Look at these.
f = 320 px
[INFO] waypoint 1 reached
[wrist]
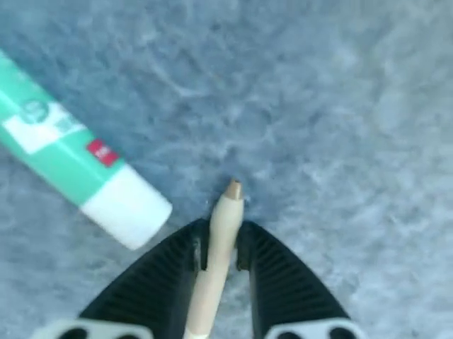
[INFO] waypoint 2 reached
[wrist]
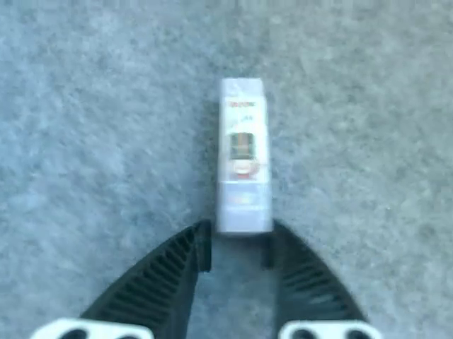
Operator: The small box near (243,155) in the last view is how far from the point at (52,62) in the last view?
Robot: 0.098 m
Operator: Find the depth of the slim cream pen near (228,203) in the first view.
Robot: 0.122 m
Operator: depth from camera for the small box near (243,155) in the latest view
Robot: 0.124 m
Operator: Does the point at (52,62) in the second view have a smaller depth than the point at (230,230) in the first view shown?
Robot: nope
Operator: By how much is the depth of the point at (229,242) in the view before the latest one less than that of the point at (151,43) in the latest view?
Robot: 0.029 m
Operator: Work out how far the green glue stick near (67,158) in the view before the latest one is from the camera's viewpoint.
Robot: 0.102 m
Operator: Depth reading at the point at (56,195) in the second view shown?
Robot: 0.131 m
